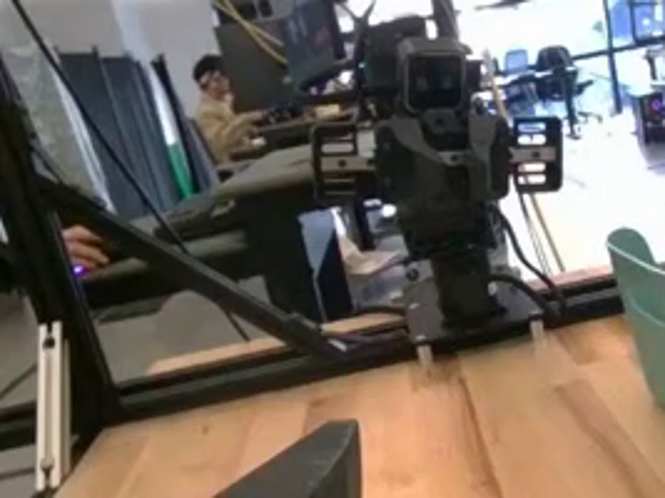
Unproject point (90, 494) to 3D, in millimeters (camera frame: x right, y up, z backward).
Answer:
(-182, -189, -639)

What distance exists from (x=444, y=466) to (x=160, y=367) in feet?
1.45

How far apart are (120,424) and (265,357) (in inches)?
5.72

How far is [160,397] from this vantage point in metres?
0.78

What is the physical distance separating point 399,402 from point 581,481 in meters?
0.22

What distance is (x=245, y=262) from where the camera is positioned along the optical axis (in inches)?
50.94

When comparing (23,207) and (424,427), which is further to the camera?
(23,207)

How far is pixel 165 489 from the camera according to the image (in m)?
0.61

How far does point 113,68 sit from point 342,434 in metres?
5.87

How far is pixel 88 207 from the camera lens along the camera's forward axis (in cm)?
74.3

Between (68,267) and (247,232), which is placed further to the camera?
(247,232)

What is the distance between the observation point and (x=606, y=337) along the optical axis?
0.69 metres

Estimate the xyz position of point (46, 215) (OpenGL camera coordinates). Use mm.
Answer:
(-240, 27, -742)

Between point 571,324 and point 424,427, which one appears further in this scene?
point 571,324

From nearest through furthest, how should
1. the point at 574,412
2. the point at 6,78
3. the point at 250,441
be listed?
1. the point at 574,412
2. the point at 250,441
3. the point at 6,78

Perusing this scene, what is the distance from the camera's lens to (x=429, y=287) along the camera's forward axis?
0.85 metres

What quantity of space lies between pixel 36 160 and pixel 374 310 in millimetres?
383

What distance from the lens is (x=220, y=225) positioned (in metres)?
1.33

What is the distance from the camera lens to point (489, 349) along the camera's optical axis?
73.0cm

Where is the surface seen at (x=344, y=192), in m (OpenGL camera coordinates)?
(0.011, 0.040, -0.594)

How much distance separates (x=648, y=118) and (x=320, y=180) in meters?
4.99

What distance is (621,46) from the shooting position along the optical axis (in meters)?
5.03

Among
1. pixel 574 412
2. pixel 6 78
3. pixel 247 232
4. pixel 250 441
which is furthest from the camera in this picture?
pixel 247 232
